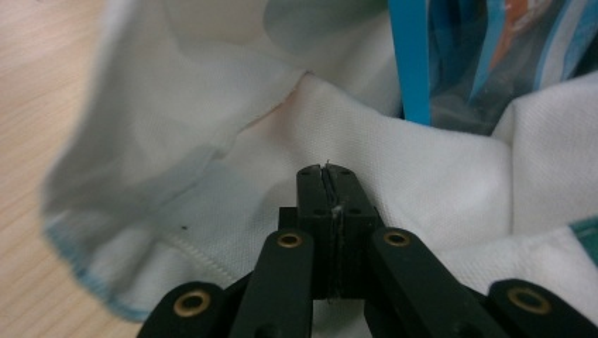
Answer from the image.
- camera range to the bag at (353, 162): 4.9 inches
